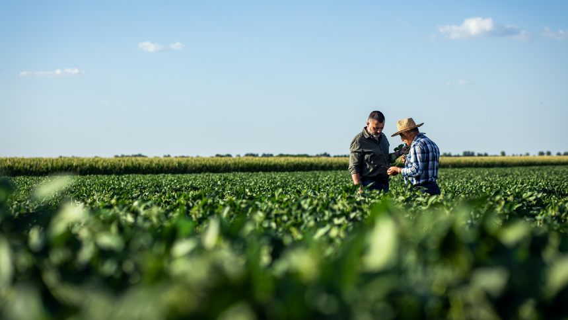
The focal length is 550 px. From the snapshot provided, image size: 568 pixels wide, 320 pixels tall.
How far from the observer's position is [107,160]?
43.4 meters

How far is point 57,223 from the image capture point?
2273mm

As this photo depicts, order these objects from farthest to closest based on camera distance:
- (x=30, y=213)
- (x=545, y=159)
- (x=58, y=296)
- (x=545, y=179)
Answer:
(x=545, y=159) → (x=545, y=179) → (x=30, y=213) → (x=58, y=296)

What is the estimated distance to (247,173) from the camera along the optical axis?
36781mm

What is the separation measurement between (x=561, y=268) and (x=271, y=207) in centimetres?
363

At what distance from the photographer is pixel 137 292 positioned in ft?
3.95

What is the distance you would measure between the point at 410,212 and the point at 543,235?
2.89m

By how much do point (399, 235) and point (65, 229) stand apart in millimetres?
1442

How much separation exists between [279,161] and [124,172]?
51.1ft

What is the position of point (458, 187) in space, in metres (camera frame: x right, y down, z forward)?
(5.18, 0.82, 16.42)

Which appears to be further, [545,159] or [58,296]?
[545,159]

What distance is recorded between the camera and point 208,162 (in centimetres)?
4906

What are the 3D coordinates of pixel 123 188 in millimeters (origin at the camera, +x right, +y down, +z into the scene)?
(-5246, 916, 17984)

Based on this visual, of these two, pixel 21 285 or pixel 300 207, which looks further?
pixel 300 207

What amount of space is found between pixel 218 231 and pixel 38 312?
0.84 m

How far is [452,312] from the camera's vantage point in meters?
1.67

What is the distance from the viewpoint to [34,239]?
2.21 m

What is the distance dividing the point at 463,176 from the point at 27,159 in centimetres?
3121

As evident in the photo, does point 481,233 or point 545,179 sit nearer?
point 481,233

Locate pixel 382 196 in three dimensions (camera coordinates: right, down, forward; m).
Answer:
(1.02, 0.38, 5.67)

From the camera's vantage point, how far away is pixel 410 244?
2.11 metres

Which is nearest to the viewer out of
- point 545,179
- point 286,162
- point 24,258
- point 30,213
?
point 24,258

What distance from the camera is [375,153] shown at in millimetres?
8852
